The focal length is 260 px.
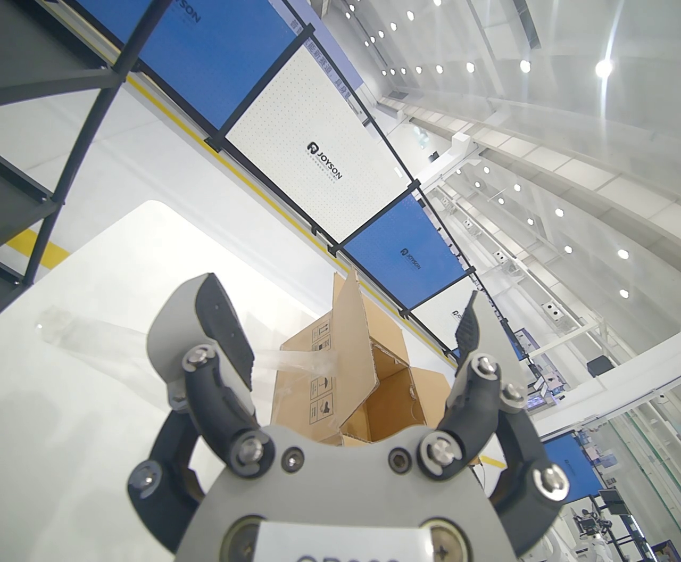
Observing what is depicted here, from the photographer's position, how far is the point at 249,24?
64.73 inches

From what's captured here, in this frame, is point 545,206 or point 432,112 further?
point 432,112

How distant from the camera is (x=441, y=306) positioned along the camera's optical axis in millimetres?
3556

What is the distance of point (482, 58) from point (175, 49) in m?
6.121

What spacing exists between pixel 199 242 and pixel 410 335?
312.6cm

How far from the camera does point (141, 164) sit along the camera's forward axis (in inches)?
53.91

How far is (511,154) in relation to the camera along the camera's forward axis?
222.32 inches

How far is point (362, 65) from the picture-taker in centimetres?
657.1

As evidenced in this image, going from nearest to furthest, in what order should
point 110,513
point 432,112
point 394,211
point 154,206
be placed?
point 110,513, point 154,206, point 394,211, point 432,112

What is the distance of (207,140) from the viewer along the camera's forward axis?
2047 mm

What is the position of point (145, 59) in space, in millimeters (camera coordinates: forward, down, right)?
(1714, -1641, -1492)

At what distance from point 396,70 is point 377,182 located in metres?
6.642

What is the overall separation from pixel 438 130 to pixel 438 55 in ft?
5.527

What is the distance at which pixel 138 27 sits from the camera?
1.247 feet

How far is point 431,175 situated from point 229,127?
18.153 feet

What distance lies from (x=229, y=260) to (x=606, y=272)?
25.566 ft

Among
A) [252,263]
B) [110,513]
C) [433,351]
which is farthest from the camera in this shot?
[433,351]

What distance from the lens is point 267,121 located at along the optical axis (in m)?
2.030

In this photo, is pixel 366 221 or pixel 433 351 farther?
pixel 433 351

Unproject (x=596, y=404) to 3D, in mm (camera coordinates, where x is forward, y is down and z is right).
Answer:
(4548, 2405, 4858)

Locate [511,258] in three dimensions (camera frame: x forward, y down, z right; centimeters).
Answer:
(664.1, -58.9, 436.0)

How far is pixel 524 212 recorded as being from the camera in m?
6.581

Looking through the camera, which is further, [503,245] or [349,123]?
[503,245]
